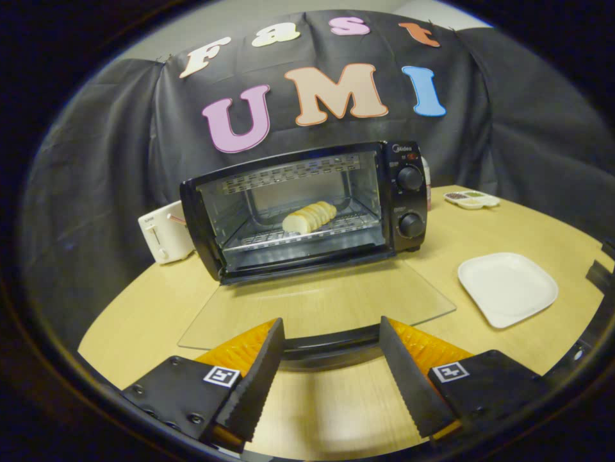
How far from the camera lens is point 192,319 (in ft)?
0.88

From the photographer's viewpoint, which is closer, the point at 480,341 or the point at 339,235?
the point at 480,341

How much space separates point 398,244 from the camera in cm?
29.8

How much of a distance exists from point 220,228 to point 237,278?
0.10 meters

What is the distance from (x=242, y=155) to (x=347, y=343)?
790mm

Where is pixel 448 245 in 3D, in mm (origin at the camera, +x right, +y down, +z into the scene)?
(252, 28, 315)

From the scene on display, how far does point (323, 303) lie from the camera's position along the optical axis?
0.26 meters

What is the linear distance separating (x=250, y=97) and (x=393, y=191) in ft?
2.43

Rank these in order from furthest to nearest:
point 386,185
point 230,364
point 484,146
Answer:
point 484,146, point 386,185, point 230,364

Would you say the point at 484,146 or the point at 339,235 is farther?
the point at 484,146

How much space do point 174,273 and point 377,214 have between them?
509 mm

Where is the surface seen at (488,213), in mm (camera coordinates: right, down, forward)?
(450, -57, 382)

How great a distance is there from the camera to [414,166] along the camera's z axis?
251 mm

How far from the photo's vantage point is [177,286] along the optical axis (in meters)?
0.39

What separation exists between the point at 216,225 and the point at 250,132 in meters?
0.57

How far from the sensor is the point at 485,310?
0.488 feet

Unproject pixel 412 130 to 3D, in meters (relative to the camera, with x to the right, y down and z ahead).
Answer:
(0.390, -0.454, 0.649)

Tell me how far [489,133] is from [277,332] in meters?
1.16

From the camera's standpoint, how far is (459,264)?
0.844 feet

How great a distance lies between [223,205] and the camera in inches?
13.62

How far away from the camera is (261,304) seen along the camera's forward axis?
0.938 ft

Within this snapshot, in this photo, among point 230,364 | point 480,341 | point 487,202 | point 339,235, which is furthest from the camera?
point 487,202
